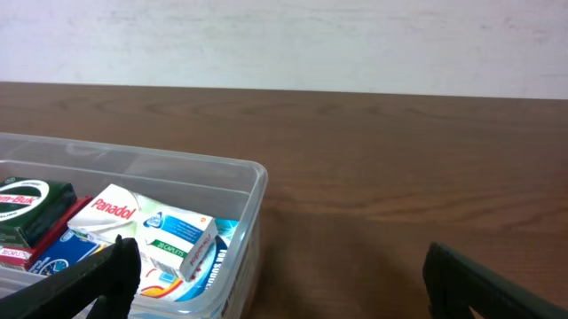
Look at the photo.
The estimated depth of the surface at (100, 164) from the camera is 285 mm.
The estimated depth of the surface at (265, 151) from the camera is 432 mm.
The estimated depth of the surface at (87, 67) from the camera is 642 mm.
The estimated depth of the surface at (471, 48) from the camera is 524 mm.
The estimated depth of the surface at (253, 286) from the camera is 257 mm.
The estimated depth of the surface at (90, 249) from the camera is 252 mm.
